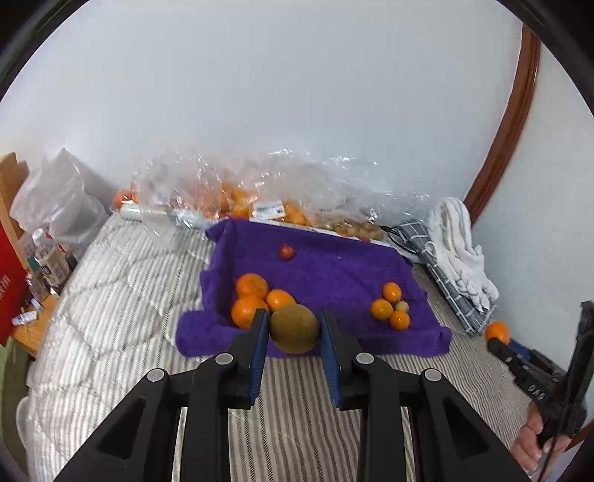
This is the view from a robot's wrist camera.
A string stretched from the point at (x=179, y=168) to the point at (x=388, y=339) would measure 43.5 cm.
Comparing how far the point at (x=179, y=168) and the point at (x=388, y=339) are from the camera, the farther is the point at (x=179, y=168).
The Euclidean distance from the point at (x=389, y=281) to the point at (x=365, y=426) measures 37.5 cm.
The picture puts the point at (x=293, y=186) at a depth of 44.3 cm.
